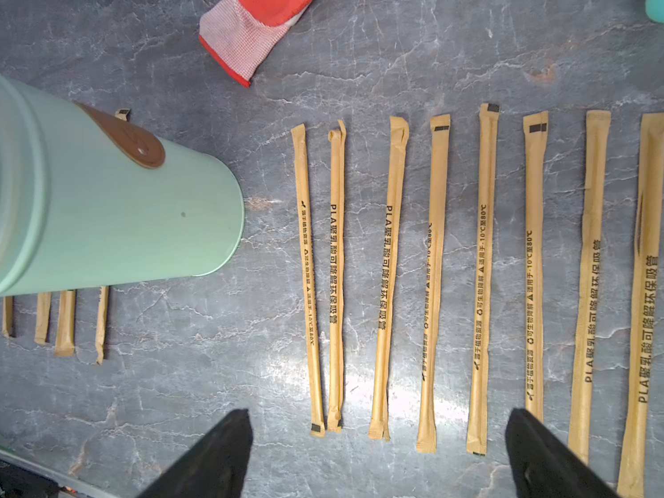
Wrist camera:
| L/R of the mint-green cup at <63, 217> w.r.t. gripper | left |
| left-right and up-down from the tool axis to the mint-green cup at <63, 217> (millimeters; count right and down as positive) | [-148, -41] |
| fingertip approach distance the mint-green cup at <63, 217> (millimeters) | 70 |
